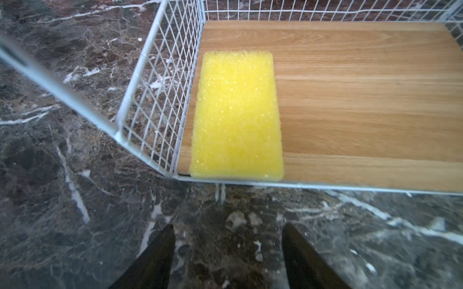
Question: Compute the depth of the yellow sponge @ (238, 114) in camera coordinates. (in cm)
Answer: 13.3

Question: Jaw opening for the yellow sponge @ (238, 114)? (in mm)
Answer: 70

